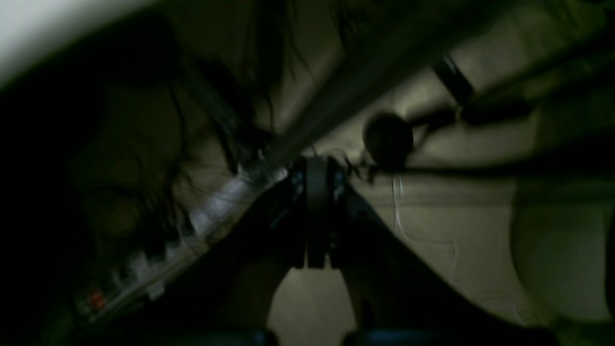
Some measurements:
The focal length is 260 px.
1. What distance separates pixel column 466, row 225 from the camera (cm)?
about 48 cm
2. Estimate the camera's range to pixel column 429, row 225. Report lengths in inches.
about 19 in
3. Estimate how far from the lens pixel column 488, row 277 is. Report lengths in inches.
about 19 in
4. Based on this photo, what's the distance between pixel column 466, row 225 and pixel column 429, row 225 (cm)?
about 7 cm
